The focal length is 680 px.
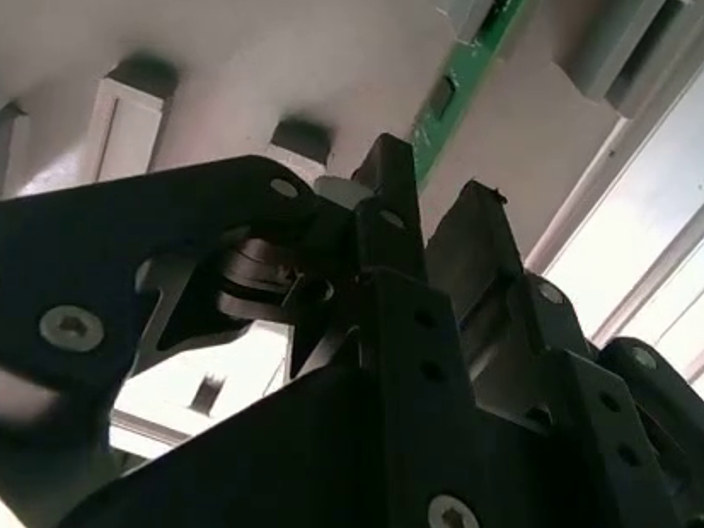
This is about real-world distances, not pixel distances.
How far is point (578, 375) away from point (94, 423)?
2.52 inches

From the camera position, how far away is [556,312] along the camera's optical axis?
0.119 metres

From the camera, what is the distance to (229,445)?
73 millimetres

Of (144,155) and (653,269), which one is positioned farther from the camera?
(653,269)

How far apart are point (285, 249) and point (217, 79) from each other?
9.9 centimetres

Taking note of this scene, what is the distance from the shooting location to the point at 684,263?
8.80 inches

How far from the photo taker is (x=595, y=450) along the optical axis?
8.3 cm

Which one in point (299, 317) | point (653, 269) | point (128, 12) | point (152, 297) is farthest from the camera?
point (653, 269)

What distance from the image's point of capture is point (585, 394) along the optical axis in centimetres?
9.2

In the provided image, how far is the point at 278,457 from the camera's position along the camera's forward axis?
0.242ft

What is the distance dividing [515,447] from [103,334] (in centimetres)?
5.3

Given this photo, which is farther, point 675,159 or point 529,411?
point 675,159

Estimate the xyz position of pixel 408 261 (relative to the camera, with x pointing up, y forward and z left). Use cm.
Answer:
(0.0, 11.0, -0.9)

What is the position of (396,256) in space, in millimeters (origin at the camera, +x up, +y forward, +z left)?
(1, 109, -7)

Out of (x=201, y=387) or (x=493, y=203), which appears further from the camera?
(x=201, y=387)

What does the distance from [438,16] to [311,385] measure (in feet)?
0.411

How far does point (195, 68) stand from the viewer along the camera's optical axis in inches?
7.39

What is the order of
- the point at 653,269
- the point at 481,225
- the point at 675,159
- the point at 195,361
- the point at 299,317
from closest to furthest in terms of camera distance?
the point at 299,317, the point at 481,225, the point at 675,159, the point at 653,269, the point at 195,361

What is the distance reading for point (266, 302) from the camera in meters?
0.112

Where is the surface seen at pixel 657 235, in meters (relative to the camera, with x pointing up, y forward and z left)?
(0.009, 0.218, -0.101)

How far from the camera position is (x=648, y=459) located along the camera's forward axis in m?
0.086

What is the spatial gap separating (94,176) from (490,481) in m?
0.159

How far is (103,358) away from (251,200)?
42 mm
